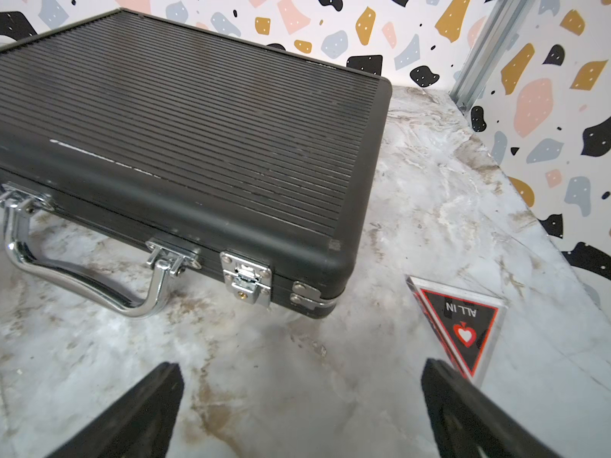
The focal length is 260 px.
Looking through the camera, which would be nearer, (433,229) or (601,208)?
(433,229)

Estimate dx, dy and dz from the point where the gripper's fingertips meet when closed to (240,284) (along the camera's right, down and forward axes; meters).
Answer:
(-0.035, -0.022, 0.042)

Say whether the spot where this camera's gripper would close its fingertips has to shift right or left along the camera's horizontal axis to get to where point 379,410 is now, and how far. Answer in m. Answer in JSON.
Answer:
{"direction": "right", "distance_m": 0.040}

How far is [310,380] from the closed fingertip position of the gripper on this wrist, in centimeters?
5.7

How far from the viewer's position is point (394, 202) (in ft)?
0.765

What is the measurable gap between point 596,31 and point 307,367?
0.406 meters

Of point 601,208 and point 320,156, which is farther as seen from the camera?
point 601,208

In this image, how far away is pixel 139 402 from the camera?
7.2 centimetres

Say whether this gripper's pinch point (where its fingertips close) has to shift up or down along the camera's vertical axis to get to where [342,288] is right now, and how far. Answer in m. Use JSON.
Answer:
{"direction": "up", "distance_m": 0.023}

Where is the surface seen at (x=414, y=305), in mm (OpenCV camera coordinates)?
(74, 49, 177)

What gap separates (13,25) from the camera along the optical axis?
0.349 metres

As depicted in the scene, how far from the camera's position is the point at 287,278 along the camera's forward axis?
125 millimetres

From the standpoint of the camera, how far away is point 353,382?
0.480 feet

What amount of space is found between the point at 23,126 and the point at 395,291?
24.4 cm

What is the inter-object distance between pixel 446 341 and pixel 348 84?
19.6 centimetres

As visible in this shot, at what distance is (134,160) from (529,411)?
256mm

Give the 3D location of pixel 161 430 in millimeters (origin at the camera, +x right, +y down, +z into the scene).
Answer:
(-47, 61, 83)

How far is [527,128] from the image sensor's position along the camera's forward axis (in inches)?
12.74

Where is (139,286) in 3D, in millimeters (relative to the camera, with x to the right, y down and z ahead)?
(-105, 34, 163)

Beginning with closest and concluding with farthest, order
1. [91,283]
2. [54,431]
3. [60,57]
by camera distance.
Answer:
1. [54,431]
2. [91,283]
3. [60,57]

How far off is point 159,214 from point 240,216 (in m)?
0.044

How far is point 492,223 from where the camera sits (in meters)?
0.233

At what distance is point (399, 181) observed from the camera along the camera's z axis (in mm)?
252

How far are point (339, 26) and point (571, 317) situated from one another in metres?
0.401

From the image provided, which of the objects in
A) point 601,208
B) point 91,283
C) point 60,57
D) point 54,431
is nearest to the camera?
point 54,431

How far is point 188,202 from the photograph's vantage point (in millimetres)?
125
